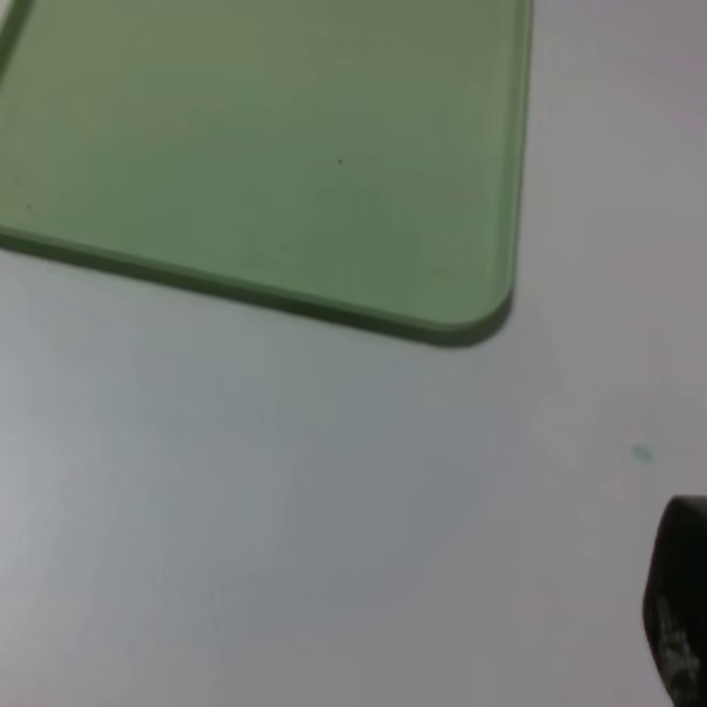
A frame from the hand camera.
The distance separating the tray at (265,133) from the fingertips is 0.36 m.
